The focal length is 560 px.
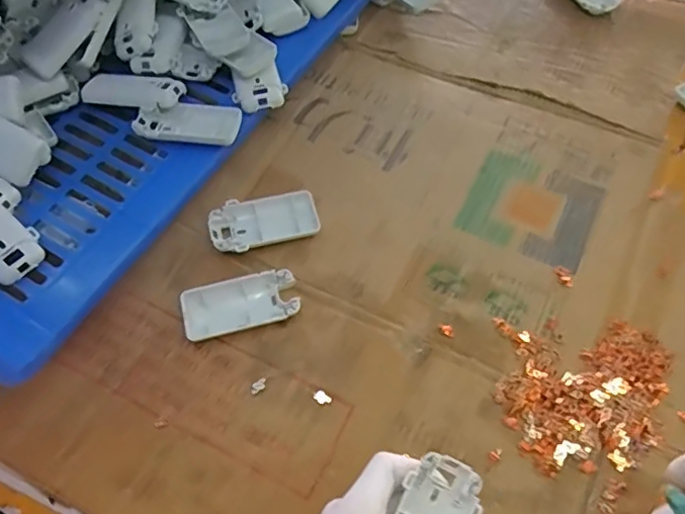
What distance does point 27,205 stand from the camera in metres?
0.49

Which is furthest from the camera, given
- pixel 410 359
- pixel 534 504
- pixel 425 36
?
pixel 425 36

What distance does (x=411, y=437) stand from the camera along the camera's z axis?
42.5 centimetres

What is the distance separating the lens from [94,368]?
45.2cm

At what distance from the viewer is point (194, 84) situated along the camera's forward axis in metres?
0.55

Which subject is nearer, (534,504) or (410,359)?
(534,504)

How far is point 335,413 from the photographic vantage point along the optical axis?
0.43 m

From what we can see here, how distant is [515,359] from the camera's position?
452mm

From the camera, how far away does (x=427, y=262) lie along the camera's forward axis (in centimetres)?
49.3

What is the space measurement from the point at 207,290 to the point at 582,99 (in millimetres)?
424

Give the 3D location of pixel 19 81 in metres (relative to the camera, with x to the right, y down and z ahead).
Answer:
(-0.290, -0.157, 0.500)

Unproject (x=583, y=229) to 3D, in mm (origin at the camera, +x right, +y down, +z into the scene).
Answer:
(214, -25, 508)

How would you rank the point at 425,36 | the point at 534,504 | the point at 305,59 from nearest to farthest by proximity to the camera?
the point at 534,504
the point at 305,59
the point at 425,36

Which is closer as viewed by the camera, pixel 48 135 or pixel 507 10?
pixel 48 135

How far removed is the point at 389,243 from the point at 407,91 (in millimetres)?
193

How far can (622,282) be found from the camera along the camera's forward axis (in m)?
0.48

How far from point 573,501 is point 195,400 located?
29.0 centimetres

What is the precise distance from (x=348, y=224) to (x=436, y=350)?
0.453ft

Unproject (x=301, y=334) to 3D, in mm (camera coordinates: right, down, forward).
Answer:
(-35, 64, 466)

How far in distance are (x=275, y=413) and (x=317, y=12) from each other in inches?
16.36

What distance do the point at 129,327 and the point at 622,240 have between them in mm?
433

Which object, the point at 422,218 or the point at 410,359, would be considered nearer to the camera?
the point at 410,359

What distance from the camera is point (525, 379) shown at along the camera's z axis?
17.41 inches
